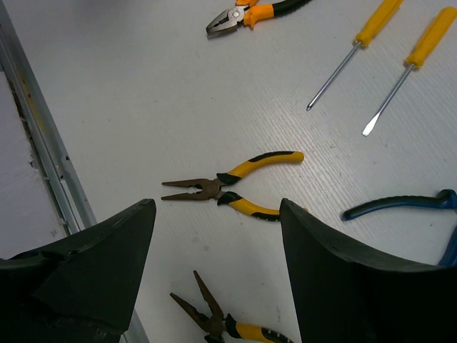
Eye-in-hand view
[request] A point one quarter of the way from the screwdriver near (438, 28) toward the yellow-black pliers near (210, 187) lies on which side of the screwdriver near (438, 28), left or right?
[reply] left
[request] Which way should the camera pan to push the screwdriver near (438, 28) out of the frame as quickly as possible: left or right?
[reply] left
